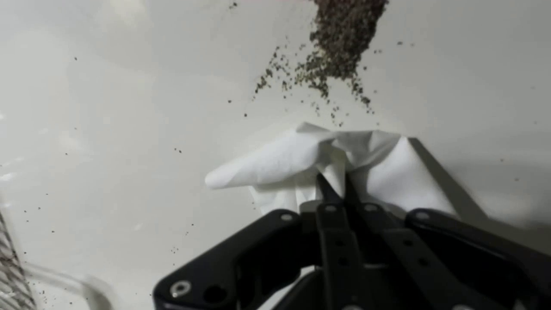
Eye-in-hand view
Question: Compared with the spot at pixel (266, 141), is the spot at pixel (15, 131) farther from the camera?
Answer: Yes

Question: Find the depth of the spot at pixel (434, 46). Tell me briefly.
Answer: Approximately 5.3 in.

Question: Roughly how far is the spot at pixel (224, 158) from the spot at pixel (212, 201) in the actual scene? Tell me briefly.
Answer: 1.3 in

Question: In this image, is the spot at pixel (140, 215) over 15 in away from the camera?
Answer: No

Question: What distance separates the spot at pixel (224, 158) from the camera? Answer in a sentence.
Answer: Its depth is about 7.4 in.

